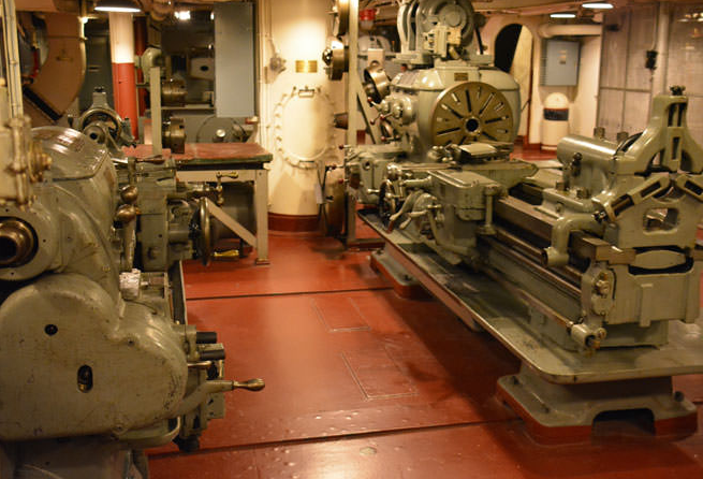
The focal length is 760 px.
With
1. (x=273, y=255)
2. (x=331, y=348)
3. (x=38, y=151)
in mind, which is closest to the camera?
(x=38, y=151)

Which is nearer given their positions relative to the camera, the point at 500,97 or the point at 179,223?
the point at 179,223

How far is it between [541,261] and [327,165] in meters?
3.65

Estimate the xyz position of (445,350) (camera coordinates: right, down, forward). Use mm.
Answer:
(543, 638, 4393)

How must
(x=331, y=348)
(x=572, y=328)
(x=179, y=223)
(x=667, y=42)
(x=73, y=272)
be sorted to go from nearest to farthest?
1. (x=73, y=272)
2. (x=572, y=328)
3. (x=179, y=223)
4. (x=331, y=348)
5. (x=667, y=42)

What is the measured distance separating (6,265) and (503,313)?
2704 mm

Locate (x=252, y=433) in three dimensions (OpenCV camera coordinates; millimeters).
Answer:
(-443, 869, 3434)

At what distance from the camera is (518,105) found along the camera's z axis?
5301 mm

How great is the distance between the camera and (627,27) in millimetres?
8192

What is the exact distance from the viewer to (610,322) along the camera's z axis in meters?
3.07

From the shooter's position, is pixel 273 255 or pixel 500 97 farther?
pixel 273 255

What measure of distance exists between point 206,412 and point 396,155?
3.59 meters

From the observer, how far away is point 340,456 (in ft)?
10.6

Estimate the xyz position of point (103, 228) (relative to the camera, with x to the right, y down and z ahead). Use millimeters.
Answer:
(-676, -31, 2081)

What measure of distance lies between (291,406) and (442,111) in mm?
2271

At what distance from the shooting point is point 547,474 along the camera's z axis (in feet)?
10.2

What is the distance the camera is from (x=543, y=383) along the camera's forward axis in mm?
3485

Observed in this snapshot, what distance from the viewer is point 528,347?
11.2ft

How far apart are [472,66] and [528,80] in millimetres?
7442

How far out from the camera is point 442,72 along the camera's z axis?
16.9 ft

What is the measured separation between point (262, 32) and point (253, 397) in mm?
3923

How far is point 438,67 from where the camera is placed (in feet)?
17.4

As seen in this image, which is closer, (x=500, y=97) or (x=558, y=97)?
(x=500, y=97)
